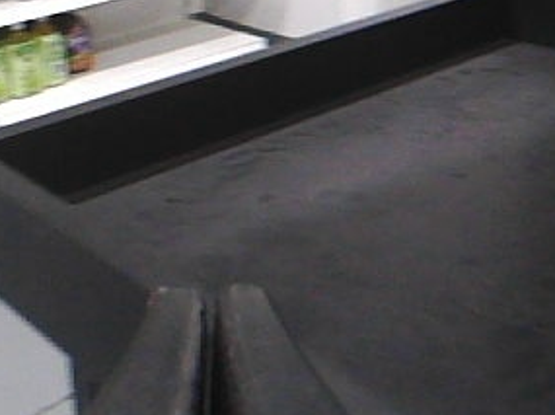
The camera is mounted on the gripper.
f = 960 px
Seen from the camera, the spot at (439, 16) lies at a depth of 107.5 cm.
The distance between the lens and the spot at (306, 240) is 73.1 cm.
Of the spot at (337, 152) and the spot at (275, 254), the one in front from the camera's view is the spot at (275, 254).
In the comparison between the spot at (178, 2) and the spot at (499, 154), the closer to the camera is the spot at (499, 154).
The spot at (454, 316) appears at a camera distance of 63.8 cm.
The spot at (275, 254) and the spot at (306, 240) sit about 3.0 cm from each other.
The spot at (439, 16) and the spot at (178, 2) are 224.9 cm apart.
